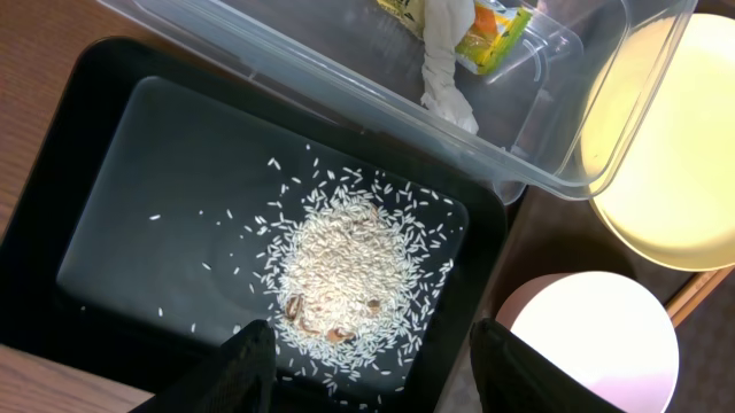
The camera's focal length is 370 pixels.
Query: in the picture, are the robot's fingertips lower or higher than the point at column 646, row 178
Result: lower
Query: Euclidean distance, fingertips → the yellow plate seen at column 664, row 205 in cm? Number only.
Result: 29.9
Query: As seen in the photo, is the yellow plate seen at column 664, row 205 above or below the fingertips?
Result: above
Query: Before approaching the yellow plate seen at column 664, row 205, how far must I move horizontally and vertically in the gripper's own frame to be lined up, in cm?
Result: 22.7 right and 5.2 down
